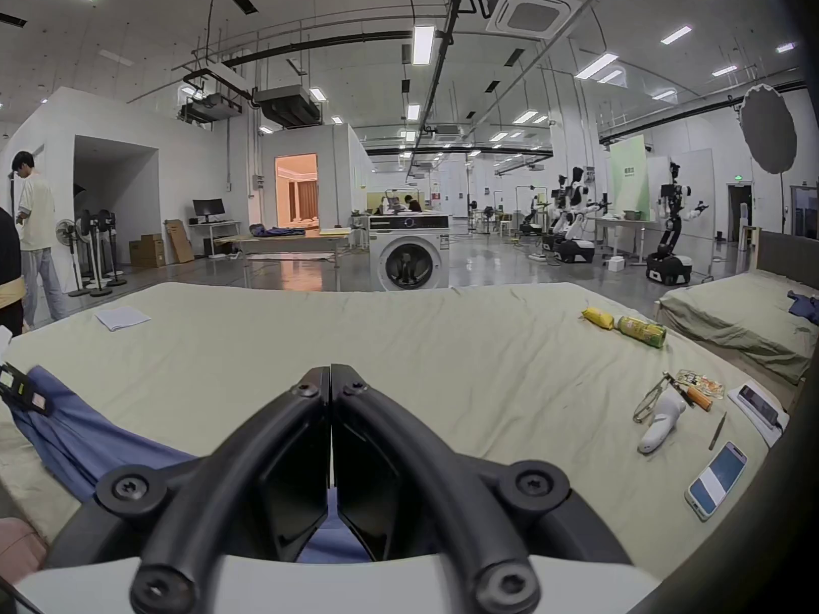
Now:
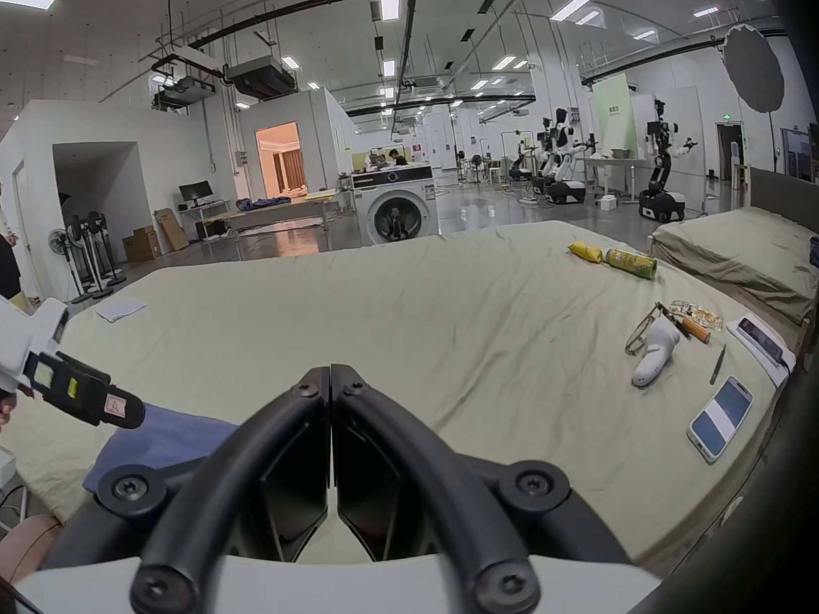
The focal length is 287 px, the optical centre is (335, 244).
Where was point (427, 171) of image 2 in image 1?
[444, 221]
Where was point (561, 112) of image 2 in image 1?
[577, 171]
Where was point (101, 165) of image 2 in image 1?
[120, 165]
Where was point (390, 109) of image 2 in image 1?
[408, 152]
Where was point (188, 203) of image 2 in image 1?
[199, 218]
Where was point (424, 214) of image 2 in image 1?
[436, 263]
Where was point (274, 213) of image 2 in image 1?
[286, 243]
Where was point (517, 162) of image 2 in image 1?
[528, 217]
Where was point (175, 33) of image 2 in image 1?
[211, 48]
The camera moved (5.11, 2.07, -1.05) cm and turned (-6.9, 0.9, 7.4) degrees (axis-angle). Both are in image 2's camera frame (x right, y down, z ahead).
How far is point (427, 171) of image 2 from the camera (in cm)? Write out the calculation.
In image 1: (444, 221)
Lens distortion: small
Corrected for the turn = (444, 221) rotated by (6.9, -0.9, -7.4) degrees = (435, 172)
Disparity in x = 435 - 427 = 8 px, too small to triangulate
Estimated depth ~ 194.9 cm
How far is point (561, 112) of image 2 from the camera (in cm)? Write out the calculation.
In image 1: (577, 171)
Lens distortion: too large to triangulate
Estimated depth ~ 338.3 cm
